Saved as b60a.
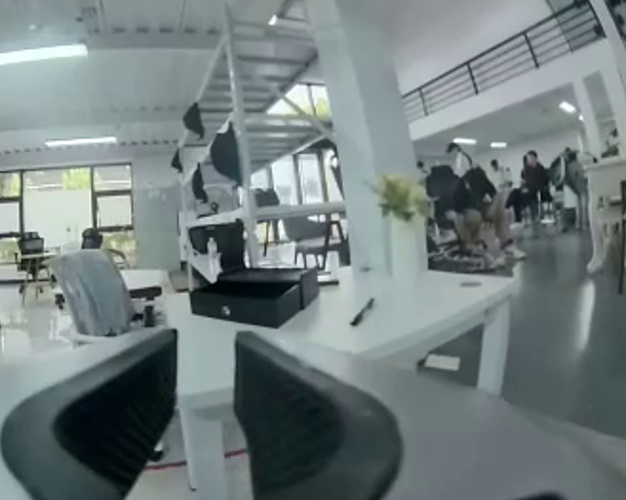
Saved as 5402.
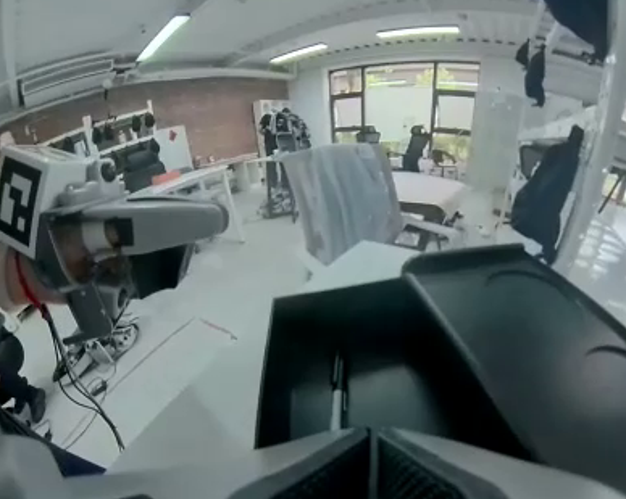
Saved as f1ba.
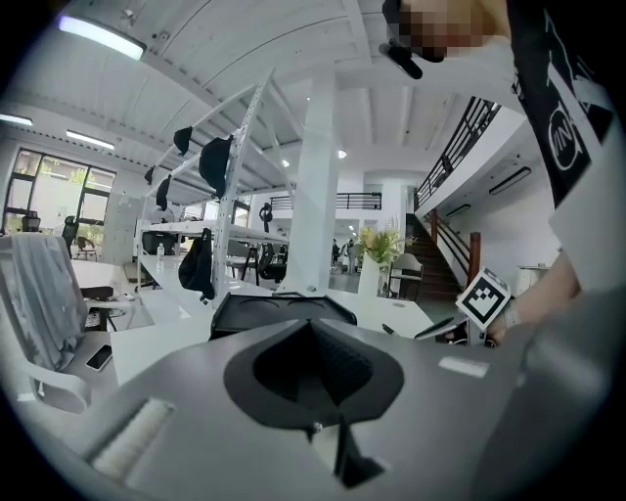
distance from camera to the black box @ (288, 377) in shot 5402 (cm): 18
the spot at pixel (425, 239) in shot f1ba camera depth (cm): 397
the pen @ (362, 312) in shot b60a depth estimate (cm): 63
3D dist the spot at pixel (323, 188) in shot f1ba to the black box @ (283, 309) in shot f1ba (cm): 74
